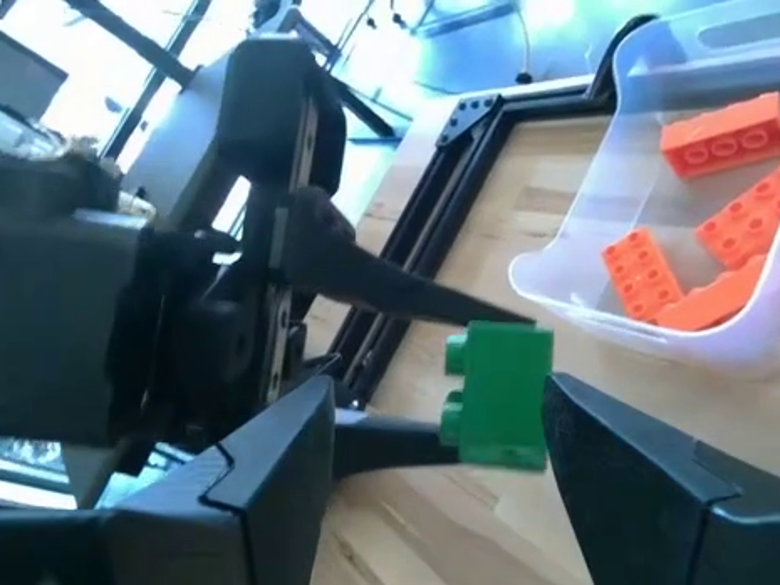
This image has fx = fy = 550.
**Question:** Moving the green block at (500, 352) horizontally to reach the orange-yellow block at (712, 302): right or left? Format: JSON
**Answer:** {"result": "right"}

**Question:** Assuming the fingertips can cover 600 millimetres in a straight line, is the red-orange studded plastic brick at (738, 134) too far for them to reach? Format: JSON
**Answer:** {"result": false}

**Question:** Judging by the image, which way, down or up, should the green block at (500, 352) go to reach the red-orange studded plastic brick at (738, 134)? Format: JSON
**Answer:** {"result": "up"}

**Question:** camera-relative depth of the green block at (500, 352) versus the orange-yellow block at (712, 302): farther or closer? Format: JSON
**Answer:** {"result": "closer"}

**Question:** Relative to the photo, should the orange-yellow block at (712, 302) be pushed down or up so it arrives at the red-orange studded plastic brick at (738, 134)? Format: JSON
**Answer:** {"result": "up"}

